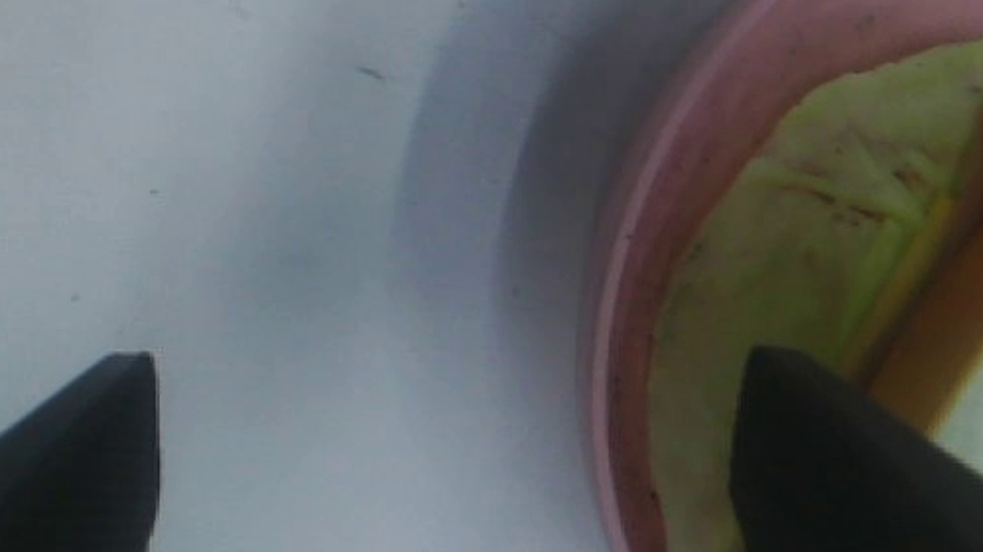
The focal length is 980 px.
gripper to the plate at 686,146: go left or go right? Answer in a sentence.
Relative to my fingers, the plate at 686,146 is on my right.
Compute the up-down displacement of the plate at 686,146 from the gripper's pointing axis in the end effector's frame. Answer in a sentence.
In end-effector coordinates, the vertical delta from the gripper's pointing axis to the plate at 686,146 is 0.001 m up.
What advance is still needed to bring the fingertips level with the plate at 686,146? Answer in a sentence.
Along the tool axis, the plate at 686,146 sits beyond the tool tip by 0.096 m.
